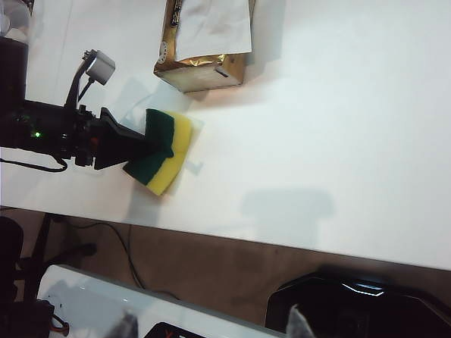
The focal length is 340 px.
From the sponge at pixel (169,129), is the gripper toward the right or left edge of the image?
Right

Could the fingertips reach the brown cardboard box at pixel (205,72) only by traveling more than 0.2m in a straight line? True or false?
True

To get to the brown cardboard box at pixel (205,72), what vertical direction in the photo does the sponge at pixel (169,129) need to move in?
Up

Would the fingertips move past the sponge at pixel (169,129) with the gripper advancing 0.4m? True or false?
True

